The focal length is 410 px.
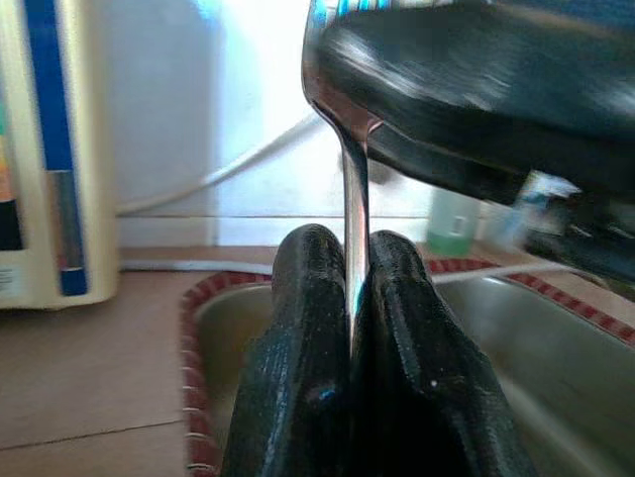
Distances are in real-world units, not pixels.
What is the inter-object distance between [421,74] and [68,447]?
246mm

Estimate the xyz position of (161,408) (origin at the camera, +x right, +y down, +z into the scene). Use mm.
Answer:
(-94, 102, 244)

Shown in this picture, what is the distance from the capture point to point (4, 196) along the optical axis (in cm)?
25.1

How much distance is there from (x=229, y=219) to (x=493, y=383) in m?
0.446

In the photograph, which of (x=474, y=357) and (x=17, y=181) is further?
(x=17, y=181)

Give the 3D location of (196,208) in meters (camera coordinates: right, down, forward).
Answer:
(-0.138, -0.034, 0.465)

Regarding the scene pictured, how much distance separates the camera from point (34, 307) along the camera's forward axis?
28.0cm

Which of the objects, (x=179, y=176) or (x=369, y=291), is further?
(x=179, y=176)

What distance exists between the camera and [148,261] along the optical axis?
0.405m

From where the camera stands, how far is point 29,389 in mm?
243

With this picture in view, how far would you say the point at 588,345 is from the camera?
43.1 cm

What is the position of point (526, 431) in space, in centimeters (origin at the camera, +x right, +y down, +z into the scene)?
(23.7, 21.8, 45.4)

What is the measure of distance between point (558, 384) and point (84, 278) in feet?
1.611

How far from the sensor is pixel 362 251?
8.2 cm

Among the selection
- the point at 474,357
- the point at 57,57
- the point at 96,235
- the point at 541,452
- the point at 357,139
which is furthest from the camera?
the point at 541,452

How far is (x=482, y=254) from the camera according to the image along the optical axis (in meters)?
0.567

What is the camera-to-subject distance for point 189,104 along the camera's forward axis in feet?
1.400

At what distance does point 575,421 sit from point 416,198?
0.322 m

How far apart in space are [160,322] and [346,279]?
28.6 cm

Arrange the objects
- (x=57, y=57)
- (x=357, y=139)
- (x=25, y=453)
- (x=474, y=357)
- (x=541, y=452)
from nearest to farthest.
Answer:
(x=474, y=357) → (x=357, y=139) → (x=25, y=453) → (x=57, y=57) → (x=541, y=452)

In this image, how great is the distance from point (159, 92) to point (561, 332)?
0.512 m

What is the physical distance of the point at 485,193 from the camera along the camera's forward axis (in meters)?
0.104
